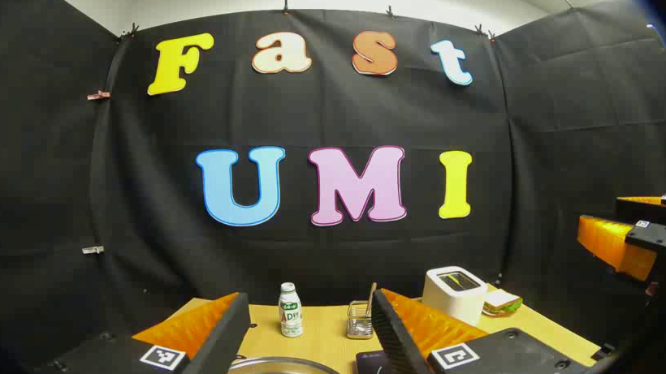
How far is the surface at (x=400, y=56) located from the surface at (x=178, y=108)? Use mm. 978 mm
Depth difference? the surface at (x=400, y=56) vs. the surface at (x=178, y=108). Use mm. 133 mm
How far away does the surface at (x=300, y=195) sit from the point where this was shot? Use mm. 931 mm
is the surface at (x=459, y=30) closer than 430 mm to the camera no
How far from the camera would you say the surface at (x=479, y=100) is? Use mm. 1027 mm
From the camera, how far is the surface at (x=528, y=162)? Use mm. 971 mm
